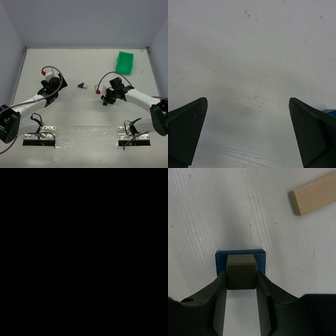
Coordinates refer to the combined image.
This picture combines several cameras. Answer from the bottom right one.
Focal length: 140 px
How far left or right should I steer the arm to line up with the tan wooden plank @ (320, 192) (centimeters)? Answer in a sentence. -> The horizontal offset in the image from the tool tip to the tan wooden plank @ (320, 192) is 8.2 cm right.
How far are the pincers' tips from the flat dark blue wooden block @ (240, 252) (centimeters)? Reply in plain English. -> Straight-line range from the fingertips to the flat dark blue wooden block @ (240, 252): 2.4 cm.
what sideways move puts the gripper in line with the small olive-brown cube @ (241, 269) (centimeters)? Answer in a sentence. -> The sideways correction needed to align the end effector with the small olive-brown cube @ (241, 269) is 0.1 cm left.
